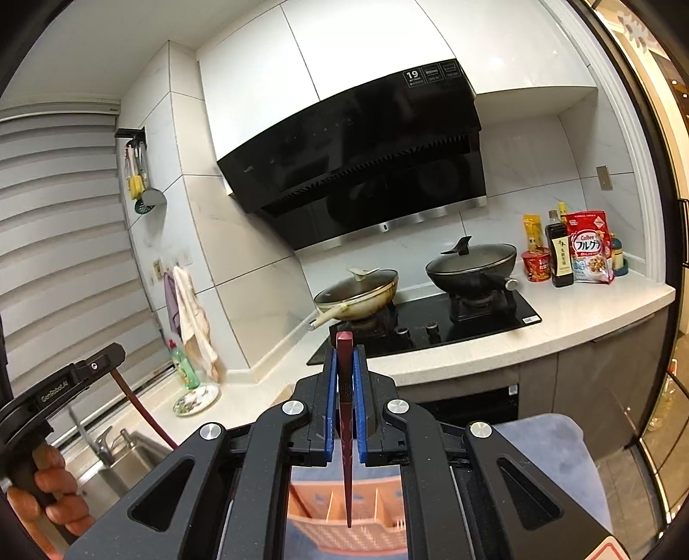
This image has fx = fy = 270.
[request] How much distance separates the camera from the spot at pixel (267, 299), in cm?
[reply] The depth of the spot at pixel (267, 299) is 103.0 cm.
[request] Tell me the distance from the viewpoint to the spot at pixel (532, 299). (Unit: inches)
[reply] The camera sees the spot at pixel (532, 299) at a depth of 29.4 in.
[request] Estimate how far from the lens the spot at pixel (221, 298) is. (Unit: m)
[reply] From the lens, the spot at pixel (221, 298) is about 0.806 m away.
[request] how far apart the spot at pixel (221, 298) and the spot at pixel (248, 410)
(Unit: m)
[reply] The spot at pixel (248, 410) lies at a distance from the spot at pixel (221, 298) of about 0.367 m.
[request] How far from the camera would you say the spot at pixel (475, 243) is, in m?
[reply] Measured from the camera, the spot at pixel (475, 243) is 1.056 m away.
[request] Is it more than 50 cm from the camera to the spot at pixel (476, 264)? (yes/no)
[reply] Yes
